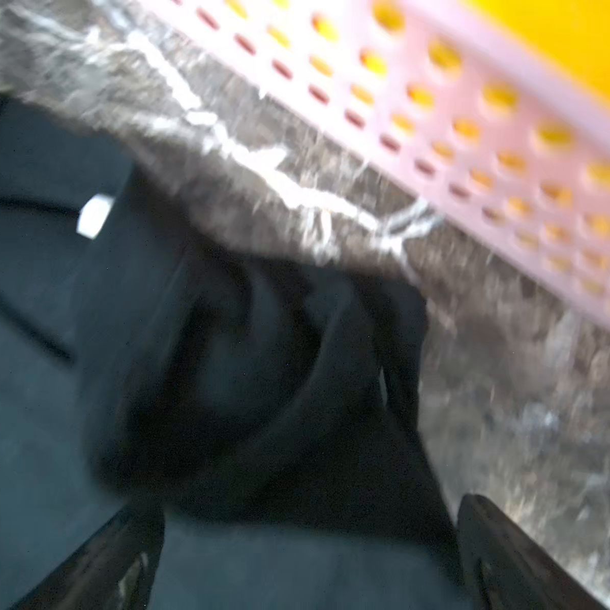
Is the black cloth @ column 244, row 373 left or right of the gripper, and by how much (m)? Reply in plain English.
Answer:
Taken left-right from the claw, the black cloth @ column 244, row 373 is located 0.025 m left.
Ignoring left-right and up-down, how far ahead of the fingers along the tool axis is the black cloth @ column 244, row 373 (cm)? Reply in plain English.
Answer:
Depth-wise, along the approach, the black cloth @ column 244, row 373 lies in front of the fingers by 4.6 cm.
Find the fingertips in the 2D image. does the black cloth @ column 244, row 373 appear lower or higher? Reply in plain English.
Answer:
In the 2D image, the black cloth @ column 244, row 373 appears higher than the fingertips.
